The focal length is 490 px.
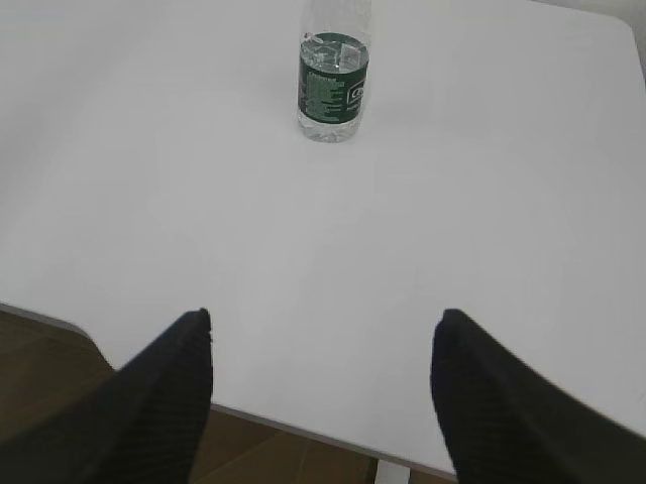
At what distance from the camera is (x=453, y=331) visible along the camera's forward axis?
10.3 cm

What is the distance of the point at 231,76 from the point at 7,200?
0.792 ft

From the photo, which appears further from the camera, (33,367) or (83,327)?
(33,367)

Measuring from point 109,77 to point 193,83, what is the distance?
8.3 centimetres

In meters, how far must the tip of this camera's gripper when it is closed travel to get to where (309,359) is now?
0.236

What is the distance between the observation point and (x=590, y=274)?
406mm

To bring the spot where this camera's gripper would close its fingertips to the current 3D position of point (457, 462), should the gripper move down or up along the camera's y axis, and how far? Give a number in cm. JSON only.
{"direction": "down", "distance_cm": 2.4}

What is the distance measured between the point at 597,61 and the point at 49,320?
0.627 m

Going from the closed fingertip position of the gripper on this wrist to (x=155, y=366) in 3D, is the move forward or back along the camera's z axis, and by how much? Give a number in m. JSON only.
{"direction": "back", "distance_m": 0.032}

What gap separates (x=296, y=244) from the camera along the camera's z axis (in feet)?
1.325

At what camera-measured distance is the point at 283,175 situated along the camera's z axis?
0.449m

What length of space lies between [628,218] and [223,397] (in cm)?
37.7

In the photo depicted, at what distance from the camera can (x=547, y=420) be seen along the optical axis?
7.3 cm

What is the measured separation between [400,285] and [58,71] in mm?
406

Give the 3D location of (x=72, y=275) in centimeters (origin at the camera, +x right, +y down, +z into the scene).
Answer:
(-18.9, 3.9, 37.2)

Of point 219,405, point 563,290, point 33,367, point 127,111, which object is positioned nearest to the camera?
point 219,405

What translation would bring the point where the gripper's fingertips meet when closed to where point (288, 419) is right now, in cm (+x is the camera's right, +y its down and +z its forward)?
(-2.3, 10.1, 20.0)

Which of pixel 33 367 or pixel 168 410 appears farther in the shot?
pixel 33 367

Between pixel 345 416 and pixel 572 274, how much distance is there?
221mm

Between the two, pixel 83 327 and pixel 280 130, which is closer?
pixel 83 327

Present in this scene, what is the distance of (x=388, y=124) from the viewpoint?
50.1cm

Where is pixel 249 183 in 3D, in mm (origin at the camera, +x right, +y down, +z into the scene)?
(-67, -37, 440)

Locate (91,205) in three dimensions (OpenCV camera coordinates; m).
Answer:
(-0.193, -0.016, 0.411)

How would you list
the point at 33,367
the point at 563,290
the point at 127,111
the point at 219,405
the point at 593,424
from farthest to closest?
the point at 33,367 → the point at 127,111 → the point at 563,290 → the point at 219,405 → the point at 593,424

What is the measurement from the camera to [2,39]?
531 mm

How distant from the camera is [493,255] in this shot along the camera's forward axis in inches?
16.17

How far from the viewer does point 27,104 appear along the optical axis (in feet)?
1.562
